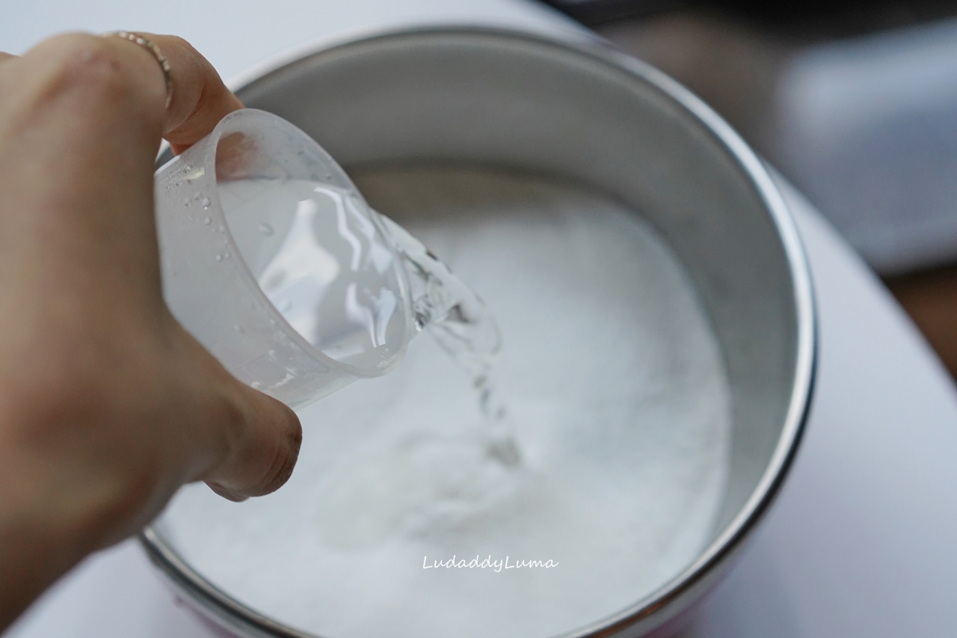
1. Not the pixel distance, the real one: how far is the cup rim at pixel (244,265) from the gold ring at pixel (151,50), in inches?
About 1.7 inches apart.
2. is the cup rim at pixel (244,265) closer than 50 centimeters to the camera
yes
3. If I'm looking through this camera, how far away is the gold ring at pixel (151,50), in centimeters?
The gold ring at pixel (151,50) sits about 23.8 centimeters away.
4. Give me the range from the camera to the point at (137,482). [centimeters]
It's roughly 20.3 centimeters from the lens.
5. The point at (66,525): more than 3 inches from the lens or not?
yes
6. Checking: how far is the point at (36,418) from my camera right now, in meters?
That's 0.193 meters.
